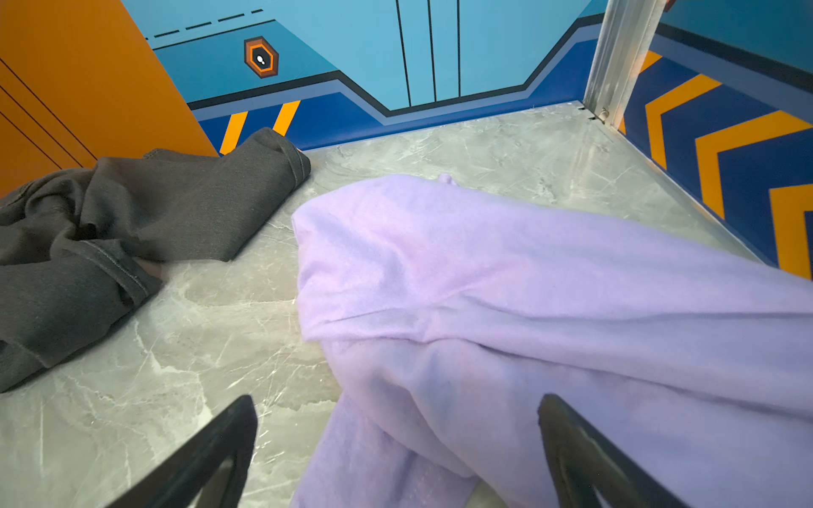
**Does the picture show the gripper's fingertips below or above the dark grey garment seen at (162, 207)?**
Below.

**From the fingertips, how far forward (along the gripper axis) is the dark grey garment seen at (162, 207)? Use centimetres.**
~26.8 centimetres.

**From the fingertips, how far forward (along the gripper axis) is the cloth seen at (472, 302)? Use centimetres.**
~6.6 centimetres.

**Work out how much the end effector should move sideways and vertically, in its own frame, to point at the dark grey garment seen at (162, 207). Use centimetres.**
27.9 centimetres left, then 2.8 centimetres down.

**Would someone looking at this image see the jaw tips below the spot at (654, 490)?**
No.

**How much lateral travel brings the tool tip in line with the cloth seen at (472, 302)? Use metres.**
0.043 metres right.

